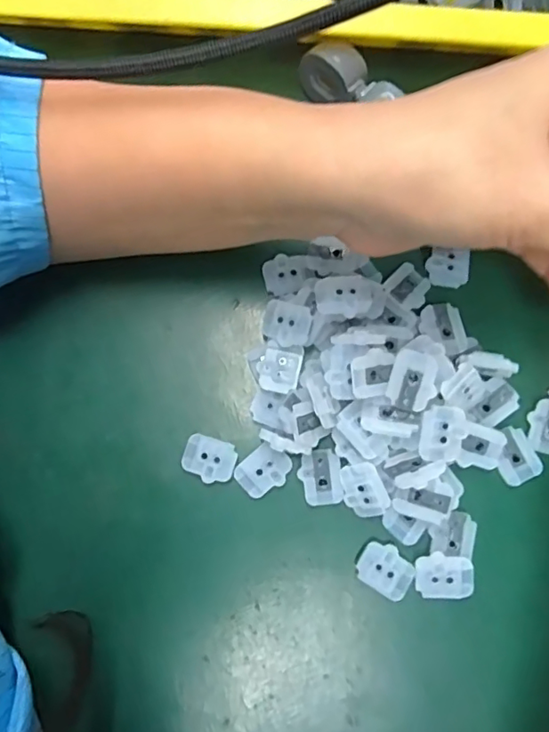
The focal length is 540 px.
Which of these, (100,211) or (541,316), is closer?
(100,211)

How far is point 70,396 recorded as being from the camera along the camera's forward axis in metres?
0.226

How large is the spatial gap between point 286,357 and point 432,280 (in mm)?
72

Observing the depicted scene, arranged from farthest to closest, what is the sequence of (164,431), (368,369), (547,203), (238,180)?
(164,431)
(368,369)
(238,180)
(547,203)

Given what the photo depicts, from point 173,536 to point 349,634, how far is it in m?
0.078

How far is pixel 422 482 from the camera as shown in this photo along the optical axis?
7.83 inches

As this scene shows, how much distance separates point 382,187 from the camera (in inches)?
6.15

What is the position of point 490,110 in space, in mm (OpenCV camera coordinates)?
(60, -71, 150)

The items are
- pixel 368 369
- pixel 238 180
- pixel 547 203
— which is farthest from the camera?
pixel 368 369

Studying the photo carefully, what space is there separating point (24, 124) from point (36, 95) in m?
0.011

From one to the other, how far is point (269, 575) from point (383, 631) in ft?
0.158

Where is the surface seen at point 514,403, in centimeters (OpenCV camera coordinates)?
(9.5, 1.5, 21.3)

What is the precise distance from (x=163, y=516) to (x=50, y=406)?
0.066 meters

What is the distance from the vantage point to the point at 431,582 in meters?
0.205

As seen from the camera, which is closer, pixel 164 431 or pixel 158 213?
pixel 158 213

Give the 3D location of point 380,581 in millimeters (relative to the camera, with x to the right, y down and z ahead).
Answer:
(40, 82, 205)

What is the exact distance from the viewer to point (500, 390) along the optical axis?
0.702 ft

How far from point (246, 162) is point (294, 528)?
138mm

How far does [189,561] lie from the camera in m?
0.215

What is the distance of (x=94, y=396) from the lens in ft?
0.738

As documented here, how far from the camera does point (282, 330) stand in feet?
0.707

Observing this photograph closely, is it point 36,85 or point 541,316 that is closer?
point 36,85

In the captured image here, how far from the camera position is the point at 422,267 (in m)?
0.232
